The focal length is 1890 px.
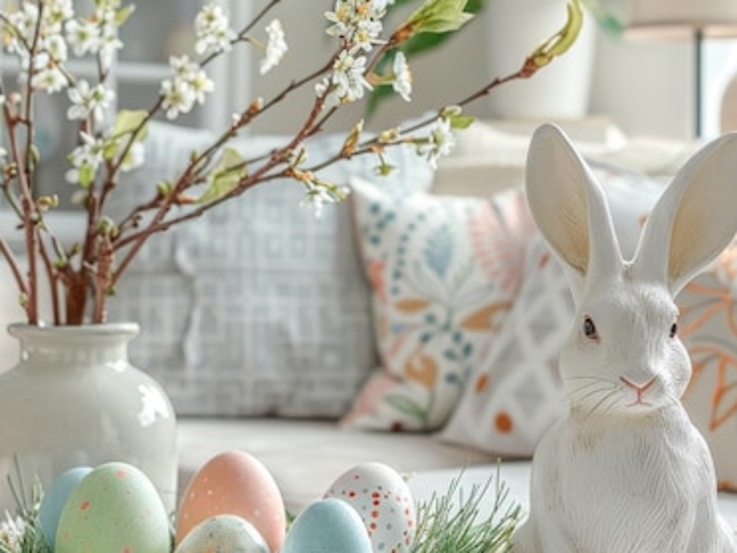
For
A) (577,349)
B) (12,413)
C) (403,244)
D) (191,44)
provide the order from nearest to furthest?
(577,349), (12,413), (403,244), (191,44)

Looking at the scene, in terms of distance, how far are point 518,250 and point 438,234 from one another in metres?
0.12

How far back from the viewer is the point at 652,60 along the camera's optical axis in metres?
3.89

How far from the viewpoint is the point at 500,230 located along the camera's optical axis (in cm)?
274

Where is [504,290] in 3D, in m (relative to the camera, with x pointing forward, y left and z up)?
(2.69, -0.19, -0.02)

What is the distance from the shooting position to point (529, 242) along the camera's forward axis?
2.69 metres

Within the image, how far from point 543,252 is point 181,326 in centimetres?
55

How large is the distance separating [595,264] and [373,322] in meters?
1.69

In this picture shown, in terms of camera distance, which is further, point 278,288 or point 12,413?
point 278,288

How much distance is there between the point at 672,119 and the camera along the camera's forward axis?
385 cm

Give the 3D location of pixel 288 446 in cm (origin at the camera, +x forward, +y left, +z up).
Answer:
(246, 10, -22)

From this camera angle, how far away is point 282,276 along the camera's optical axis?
2.80 metres

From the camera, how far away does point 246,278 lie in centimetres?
279

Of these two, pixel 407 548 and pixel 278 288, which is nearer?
pixel 407 548

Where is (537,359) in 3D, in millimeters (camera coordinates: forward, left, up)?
(2513, -225, -111)

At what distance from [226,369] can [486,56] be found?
1.55 metres

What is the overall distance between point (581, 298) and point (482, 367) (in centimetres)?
144

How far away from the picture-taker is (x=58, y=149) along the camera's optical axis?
3.73 m

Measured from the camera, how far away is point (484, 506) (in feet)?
6.57

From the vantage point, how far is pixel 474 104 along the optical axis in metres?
4.20

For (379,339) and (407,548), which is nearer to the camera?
(407,548)

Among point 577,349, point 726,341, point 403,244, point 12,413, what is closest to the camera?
point 577,349

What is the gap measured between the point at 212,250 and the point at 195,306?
0.09 m
